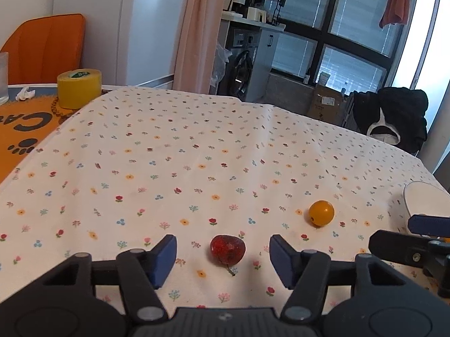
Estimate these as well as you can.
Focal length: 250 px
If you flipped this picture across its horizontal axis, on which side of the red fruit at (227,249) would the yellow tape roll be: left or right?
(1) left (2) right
(1)
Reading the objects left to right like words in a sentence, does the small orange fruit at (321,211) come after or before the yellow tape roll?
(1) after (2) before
(1)
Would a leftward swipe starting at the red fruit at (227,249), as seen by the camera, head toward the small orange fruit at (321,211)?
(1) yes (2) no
(2)
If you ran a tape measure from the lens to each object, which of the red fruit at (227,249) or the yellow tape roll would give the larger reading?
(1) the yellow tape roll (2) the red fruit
(1)
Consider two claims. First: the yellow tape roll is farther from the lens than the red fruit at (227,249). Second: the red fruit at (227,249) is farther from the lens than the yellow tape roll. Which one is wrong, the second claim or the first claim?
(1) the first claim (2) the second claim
(2)
